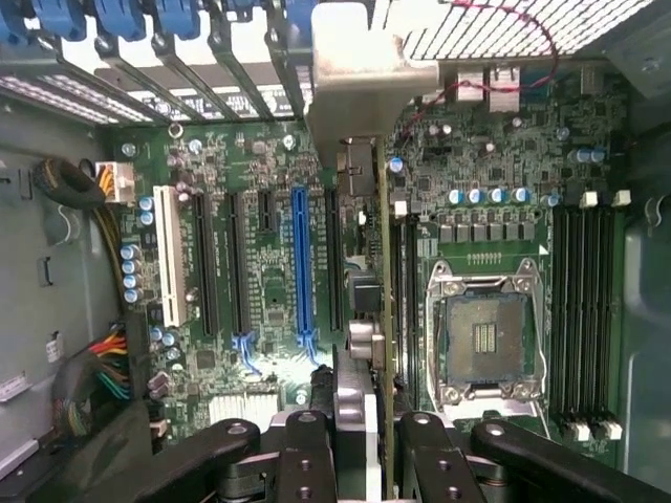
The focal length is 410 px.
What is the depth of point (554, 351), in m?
0.264
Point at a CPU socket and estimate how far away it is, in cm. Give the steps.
Pixel: (488, 336)
Edge pixels: (482, 275), (487, 399)
Span in pixels = sqrt((487 - 482)**2 + (399 - 275)**2) = 124 px
Real span ~ 8.1 cm
Depth = focal length * real span / span in pixels = 410 * 8.1 / 124 = 26.8 cm
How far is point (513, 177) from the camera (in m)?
0.257
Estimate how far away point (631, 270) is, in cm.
25.9
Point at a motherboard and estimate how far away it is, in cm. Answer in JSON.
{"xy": [261, 274], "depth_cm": 26.3}
